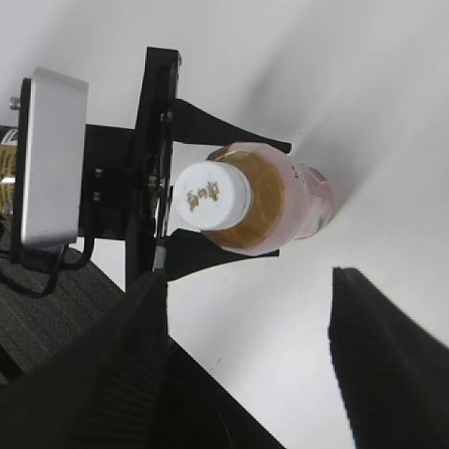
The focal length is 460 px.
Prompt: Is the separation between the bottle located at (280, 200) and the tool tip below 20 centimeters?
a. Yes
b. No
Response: a

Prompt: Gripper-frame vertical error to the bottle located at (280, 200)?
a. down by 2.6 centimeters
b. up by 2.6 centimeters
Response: a

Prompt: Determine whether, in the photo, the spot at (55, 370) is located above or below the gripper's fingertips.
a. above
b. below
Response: b

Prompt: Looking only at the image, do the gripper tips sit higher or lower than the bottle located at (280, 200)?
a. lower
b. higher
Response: a

